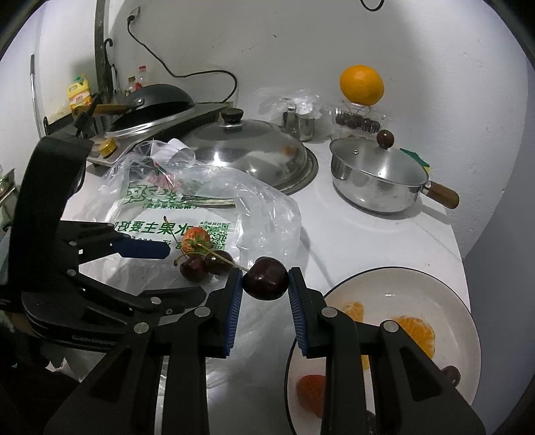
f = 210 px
> Along the viewing direction, how far away is the lidded steel pan (centimetres)?
I'd estimate 22.6 centimeters.
> Which is the closer of the two, the wok or the strawberry?
The closer one is the strawberry.
> Which is further off, the orange or the dark cherry?
The orange is deeper.
> I'm about to grab the dark cherry. How wide is it (centimetres)?
It's about 2.4 centimeters across.
